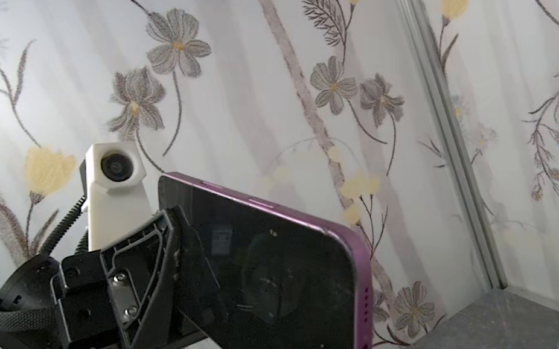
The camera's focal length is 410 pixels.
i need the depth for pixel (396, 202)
0.85 m
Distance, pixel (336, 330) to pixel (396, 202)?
0.76 m
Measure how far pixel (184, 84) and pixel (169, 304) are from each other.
0.55 m
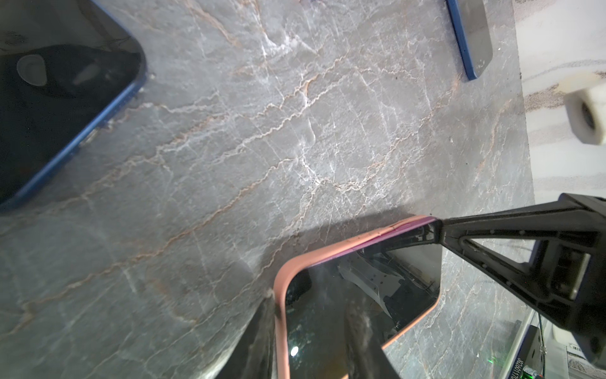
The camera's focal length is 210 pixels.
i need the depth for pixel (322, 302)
0.11 m
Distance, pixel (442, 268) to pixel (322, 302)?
0.15 m
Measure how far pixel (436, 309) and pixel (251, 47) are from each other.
0.24 m
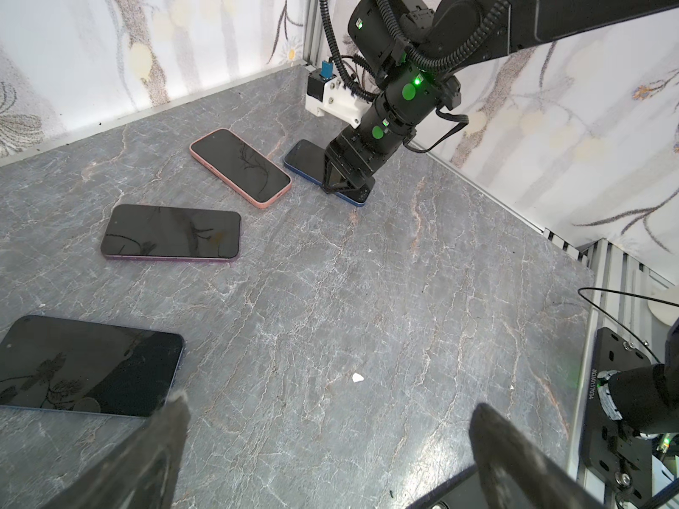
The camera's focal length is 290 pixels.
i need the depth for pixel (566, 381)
0.38 m
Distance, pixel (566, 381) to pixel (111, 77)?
0.75 m
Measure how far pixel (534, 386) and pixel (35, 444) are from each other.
0.50 m
